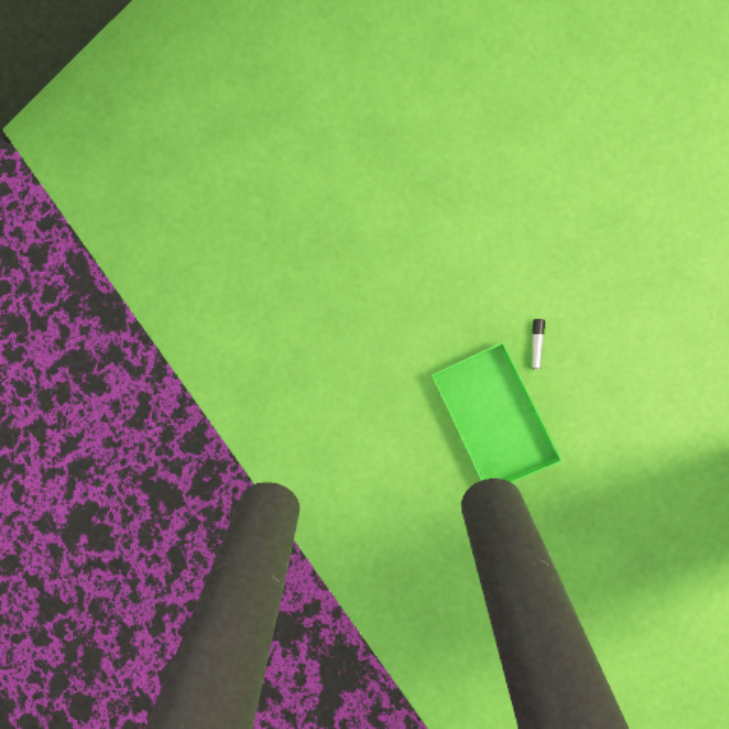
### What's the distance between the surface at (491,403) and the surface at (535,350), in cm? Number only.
6.1

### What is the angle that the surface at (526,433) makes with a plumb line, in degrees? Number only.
90

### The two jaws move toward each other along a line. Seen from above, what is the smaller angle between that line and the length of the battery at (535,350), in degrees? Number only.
83

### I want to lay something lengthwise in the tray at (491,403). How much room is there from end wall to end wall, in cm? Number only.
11.1

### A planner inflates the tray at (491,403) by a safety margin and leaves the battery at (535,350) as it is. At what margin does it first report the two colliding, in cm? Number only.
1.2

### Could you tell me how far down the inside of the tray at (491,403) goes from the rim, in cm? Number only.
1.8

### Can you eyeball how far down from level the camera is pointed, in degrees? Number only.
78

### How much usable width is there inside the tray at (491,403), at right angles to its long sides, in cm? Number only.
6.6

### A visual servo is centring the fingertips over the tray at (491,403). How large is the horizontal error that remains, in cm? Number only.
4.9

